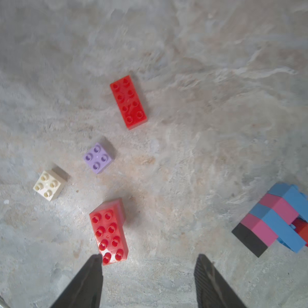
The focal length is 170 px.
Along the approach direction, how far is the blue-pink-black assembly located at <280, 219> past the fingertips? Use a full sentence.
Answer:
The gripper's remaining advance to be level with the blue-pink-black assembly located at <280, 219> is 4.5 in.
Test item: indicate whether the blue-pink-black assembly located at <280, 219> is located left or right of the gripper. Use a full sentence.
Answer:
For alignment with the blue-pink-black assembly located at <280, 219>, the direction of travel is right.
